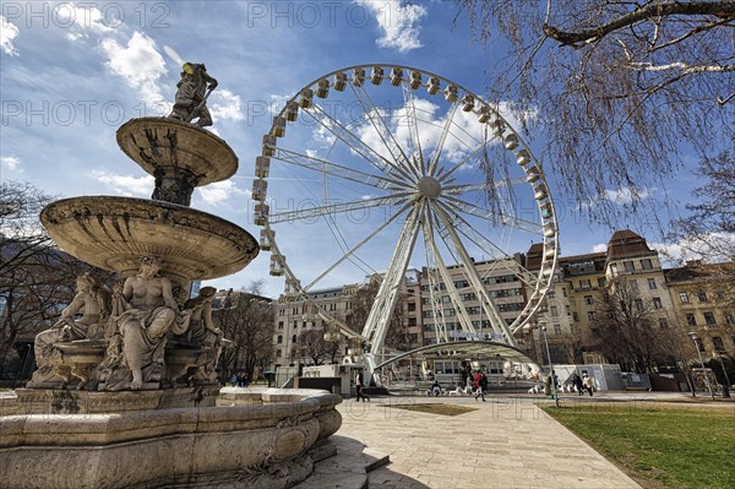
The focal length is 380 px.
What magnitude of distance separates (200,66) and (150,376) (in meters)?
6.07

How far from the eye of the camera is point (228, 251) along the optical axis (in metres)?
5.82

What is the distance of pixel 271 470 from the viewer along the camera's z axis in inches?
138

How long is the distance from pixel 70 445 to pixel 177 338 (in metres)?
2.63

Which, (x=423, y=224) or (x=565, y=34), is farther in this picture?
(x=423, y=224)

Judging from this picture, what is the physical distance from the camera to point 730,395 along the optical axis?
24.5 metres

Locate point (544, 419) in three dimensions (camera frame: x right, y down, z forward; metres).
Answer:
(5.32, 5.26, 11.48)

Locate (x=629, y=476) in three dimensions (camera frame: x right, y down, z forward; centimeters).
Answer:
(348, 308, 509)

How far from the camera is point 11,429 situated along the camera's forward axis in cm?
261

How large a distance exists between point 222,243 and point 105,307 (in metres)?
1.81

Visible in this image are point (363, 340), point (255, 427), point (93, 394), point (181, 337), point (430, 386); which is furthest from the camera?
point (430, 386)

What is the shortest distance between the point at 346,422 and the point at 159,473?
803 centimetres

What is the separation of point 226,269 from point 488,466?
5009 mm

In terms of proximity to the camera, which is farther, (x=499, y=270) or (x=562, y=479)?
(x=499, y=270)

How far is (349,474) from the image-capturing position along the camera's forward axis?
13.3ft

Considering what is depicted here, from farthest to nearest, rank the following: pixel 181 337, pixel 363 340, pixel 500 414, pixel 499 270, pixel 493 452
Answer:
pixel 499 270 → pixel 363 340 → pixel 500 414 → pixel 493 452 → pixel 181 337

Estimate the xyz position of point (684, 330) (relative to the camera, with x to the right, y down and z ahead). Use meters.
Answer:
(30.25, 8.19, 36.50)

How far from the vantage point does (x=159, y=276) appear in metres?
5.48

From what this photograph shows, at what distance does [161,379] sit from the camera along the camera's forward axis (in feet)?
15.1

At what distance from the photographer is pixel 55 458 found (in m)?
2.59

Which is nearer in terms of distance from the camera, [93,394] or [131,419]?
[131,419]

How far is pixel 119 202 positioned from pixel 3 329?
21119 mm

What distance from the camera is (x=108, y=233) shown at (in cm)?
507
